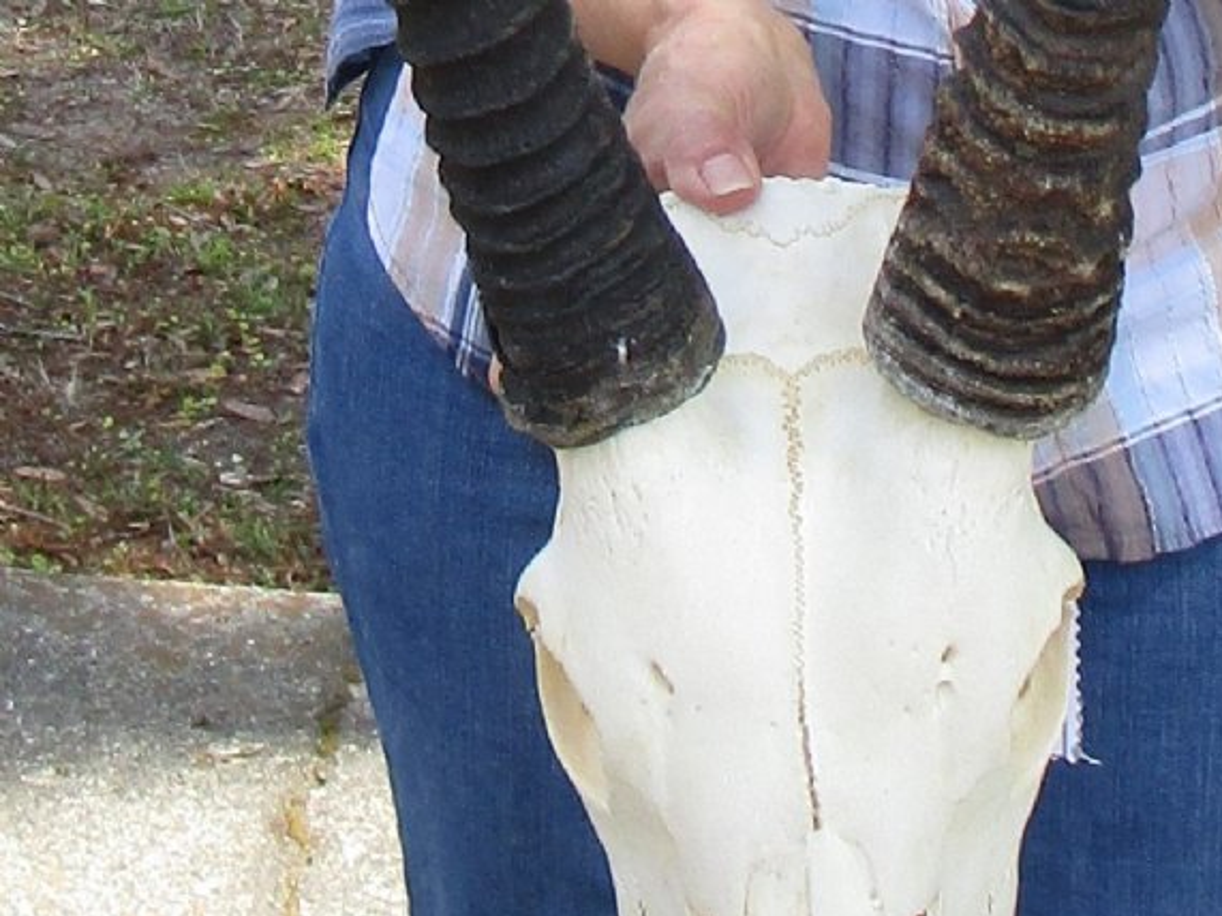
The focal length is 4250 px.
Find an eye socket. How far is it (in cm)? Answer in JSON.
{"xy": [568, 722], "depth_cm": 118.3}
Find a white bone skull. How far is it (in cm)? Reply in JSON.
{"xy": [807, 814], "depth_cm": 113.7}
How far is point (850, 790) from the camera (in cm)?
113.7
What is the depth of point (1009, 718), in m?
1.166
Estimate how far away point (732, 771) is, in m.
1.138
